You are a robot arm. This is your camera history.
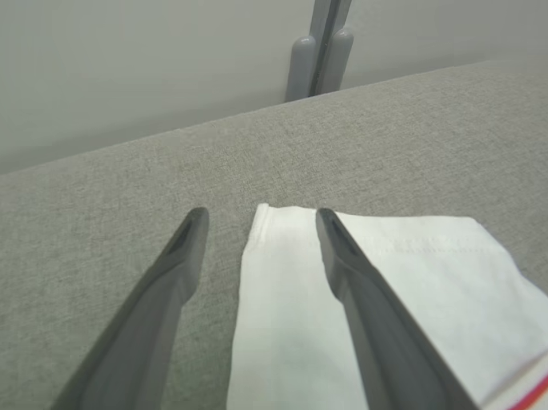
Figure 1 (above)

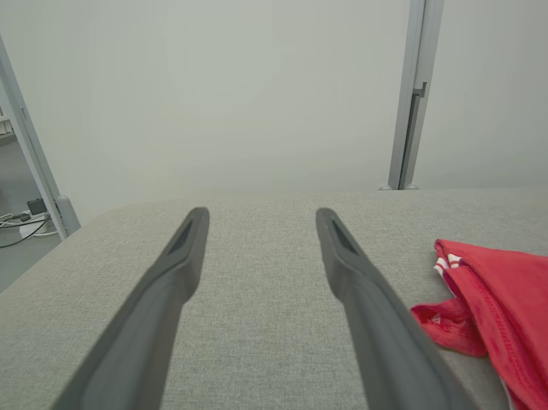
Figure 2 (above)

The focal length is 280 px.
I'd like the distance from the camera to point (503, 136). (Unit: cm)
69.0

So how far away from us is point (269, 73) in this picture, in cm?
65.8

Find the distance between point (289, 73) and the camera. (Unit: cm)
65.6

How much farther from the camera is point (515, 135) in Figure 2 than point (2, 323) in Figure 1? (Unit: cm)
56.4

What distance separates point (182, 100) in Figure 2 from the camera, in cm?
70.4

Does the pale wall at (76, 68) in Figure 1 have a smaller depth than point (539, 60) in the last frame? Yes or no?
Yes

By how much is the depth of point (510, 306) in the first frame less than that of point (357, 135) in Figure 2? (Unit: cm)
58.9

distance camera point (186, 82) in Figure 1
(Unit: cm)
42.7

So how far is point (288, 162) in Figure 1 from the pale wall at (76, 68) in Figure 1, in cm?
37.1

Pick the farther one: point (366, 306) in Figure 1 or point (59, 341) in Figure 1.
point (59, 341) in Figure 1

